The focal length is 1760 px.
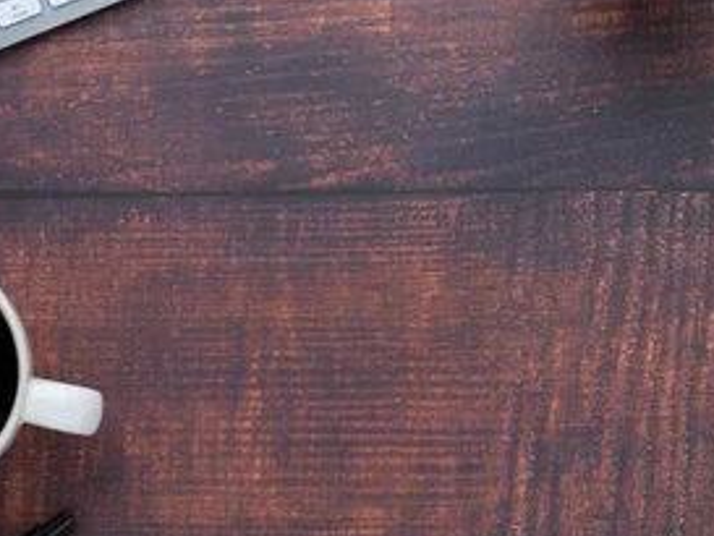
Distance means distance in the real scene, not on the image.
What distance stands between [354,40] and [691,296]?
0.20 metres

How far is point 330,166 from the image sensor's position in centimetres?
82

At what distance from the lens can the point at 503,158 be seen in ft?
2.67

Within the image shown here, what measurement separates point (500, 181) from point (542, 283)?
0.05 metres

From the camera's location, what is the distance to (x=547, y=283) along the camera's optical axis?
2.66 feet

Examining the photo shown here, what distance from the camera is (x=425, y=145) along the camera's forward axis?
82 centimetres

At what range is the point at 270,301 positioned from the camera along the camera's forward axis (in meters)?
0.82

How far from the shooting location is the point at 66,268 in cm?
83

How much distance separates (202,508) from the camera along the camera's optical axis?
82cm

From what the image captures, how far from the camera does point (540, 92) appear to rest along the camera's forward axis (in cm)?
82

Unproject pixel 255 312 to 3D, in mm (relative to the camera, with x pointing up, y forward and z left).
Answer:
(-21, 820, 47)

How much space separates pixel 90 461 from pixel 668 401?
27 cm

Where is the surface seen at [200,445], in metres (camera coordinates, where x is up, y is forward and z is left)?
(-0.08, 0.82, 0.07)

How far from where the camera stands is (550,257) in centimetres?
81

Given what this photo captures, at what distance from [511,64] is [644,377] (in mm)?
159

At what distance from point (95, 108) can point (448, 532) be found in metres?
0.26

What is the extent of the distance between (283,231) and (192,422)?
10 cm

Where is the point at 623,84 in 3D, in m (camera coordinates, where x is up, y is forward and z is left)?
(0.09, 0.81, -0.12)
